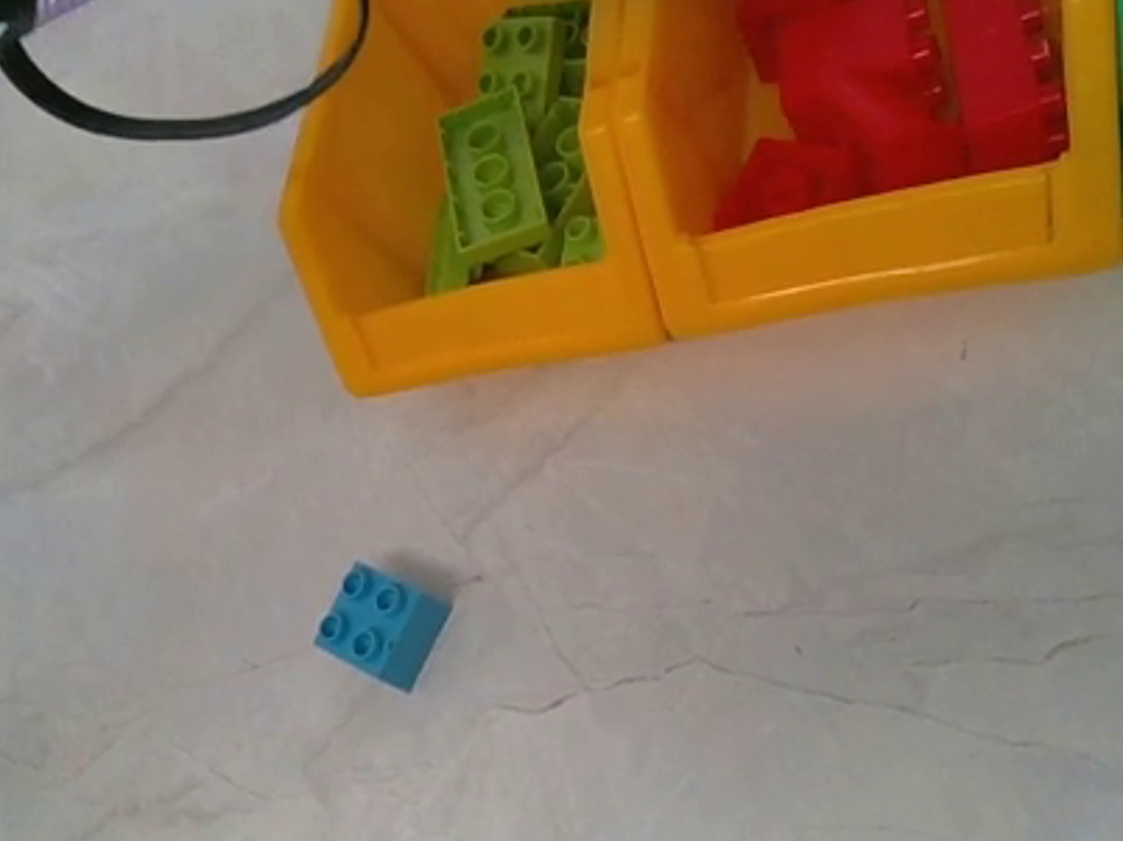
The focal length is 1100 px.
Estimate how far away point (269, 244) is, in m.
0.494
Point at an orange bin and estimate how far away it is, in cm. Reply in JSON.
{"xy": [364, 183], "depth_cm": 39.1}
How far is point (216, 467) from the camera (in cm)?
45.5
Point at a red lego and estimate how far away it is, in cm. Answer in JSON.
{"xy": [1004, 57], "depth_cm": 29.8}
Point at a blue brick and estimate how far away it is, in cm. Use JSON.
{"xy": [384, 627], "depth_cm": 35.3}
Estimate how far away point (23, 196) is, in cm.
63.5
